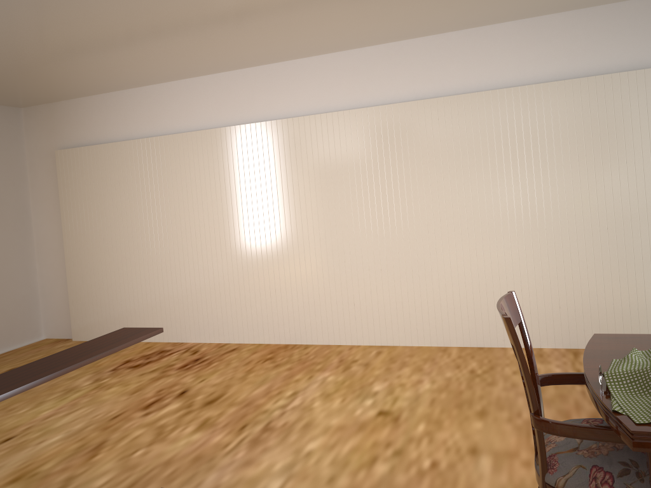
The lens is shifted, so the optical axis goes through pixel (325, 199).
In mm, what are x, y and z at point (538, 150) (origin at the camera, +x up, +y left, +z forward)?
(354, -1561, 4126)

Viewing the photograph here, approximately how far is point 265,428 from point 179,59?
2.88 metres

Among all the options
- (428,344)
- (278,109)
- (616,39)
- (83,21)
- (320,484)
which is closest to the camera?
(320,484)

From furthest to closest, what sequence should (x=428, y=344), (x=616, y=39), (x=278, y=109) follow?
(x=278, y=109), (x=428, y=344), (x=616, y=39)

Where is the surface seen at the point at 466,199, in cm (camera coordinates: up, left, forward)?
(-1, -108, 432)

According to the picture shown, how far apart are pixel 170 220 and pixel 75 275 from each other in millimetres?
1295

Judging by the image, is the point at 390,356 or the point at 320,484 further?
the point at 390,356

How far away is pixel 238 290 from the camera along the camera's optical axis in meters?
5.05

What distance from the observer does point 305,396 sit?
359cm

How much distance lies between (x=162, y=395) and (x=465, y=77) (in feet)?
10.5

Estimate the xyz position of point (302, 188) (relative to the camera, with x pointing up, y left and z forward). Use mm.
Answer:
(91, 192, 4784)

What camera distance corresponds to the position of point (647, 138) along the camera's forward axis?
3.88m

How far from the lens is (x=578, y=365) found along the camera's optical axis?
3745 millimetres

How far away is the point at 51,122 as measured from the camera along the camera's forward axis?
580 centimetres

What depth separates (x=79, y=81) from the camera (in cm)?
496

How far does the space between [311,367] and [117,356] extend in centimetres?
191

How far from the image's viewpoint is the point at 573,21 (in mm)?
4072

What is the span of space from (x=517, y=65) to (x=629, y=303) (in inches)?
74.4

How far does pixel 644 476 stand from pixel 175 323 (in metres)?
4.55

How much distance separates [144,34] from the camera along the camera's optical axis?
12.4ft

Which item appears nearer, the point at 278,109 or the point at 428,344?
the point at 428,344

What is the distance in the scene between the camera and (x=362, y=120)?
458 centimetres

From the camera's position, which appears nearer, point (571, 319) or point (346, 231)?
point (571, 319)
